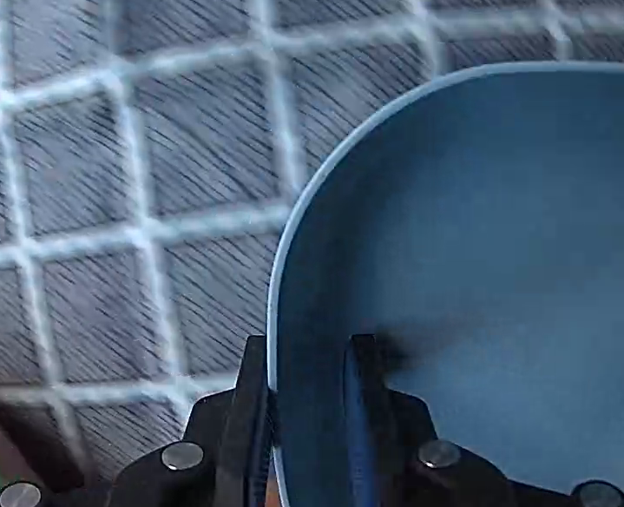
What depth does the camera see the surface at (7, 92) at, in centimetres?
about 11.0 cm

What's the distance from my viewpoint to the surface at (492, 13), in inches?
about 4.4 in

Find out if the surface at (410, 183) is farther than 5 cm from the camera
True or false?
true

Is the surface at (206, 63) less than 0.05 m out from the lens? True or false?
false

